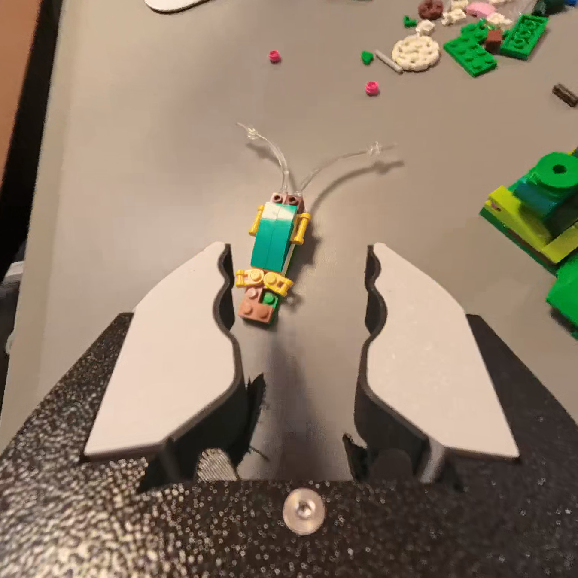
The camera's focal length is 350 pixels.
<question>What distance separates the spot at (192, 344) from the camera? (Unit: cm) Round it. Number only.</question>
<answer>8</answer>
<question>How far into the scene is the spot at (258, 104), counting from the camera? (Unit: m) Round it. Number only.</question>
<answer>0.22</answer>
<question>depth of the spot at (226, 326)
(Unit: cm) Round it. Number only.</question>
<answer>10</answer>
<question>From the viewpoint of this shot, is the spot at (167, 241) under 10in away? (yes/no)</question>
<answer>Yes</answer>
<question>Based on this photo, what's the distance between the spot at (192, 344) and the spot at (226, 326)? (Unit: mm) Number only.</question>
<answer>22</answer>
